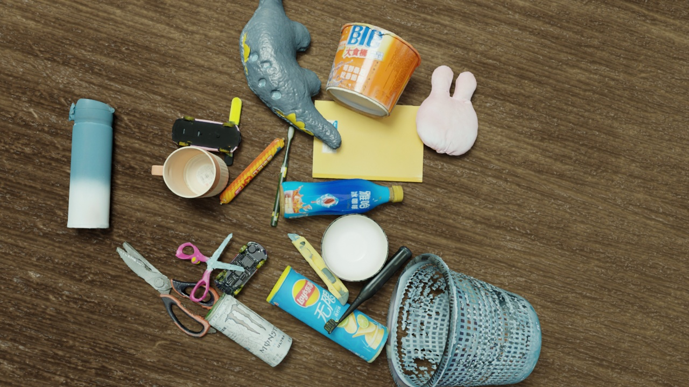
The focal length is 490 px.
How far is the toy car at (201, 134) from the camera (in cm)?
87.4
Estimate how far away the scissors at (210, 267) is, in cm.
85.5
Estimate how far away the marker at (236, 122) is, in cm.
89.2
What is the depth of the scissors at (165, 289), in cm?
86.8
